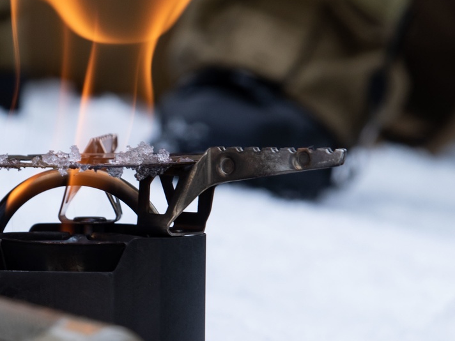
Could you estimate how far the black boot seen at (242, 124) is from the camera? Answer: 106 cm
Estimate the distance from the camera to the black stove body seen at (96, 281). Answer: 53 cm
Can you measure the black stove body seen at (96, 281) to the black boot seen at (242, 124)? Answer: 54 cm
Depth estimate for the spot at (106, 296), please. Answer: 53 cm
